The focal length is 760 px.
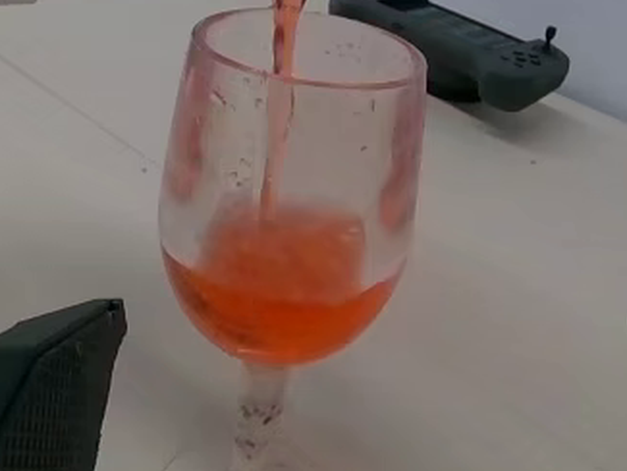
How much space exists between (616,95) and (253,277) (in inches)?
22.36

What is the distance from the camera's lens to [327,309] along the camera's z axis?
0.191m

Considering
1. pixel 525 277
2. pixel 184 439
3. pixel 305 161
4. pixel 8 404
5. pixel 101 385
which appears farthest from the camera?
pixel 525 277

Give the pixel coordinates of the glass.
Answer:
(284, 211)

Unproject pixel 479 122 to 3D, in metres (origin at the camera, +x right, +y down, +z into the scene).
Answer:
(0.132, -0.089, 0.606)

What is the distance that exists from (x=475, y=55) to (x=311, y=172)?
1.441 ft

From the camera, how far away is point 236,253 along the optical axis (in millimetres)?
183

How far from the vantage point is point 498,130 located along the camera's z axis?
60.0cm

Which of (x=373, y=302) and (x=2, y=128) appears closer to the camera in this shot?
(x=373, y=302)

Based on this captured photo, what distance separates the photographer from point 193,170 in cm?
18.0

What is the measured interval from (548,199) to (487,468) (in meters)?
0.258

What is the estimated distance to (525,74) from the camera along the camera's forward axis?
0.554 meters

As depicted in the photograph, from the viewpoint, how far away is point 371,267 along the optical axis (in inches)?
7.55

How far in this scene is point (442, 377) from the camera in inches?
13.55

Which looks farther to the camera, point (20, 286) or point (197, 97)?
point (20, 286)

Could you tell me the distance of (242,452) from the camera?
25.0 cm

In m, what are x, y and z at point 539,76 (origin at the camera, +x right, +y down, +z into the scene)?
(0.166, -0.116, 0.560)
